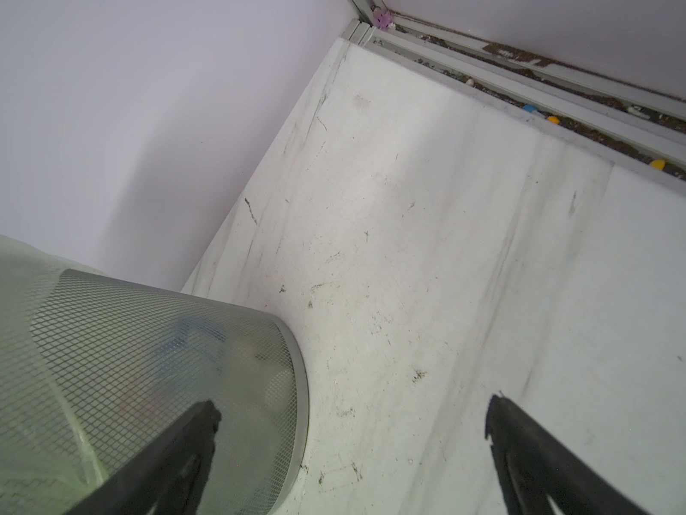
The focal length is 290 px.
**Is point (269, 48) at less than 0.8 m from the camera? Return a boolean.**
True

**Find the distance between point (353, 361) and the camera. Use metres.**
0.280 m

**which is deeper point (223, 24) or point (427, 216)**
Point (223, 24)

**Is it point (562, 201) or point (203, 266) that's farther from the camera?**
Point (203, 266)

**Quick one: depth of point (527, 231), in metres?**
0.208 m

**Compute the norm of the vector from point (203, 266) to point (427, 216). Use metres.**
0.437 m

